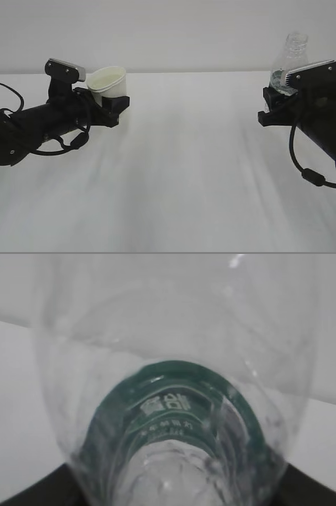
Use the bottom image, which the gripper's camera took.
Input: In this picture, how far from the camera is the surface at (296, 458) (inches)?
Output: 12.7 inches
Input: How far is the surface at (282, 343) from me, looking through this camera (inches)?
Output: 16.6 inches
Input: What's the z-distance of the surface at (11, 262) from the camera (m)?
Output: 0.426 metres
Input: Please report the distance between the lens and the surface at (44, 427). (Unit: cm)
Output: 29.6 centimetres
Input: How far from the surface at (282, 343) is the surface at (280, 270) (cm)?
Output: 10.7 centimetres
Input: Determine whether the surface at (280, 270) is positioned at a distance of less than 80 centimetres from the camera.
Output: yes
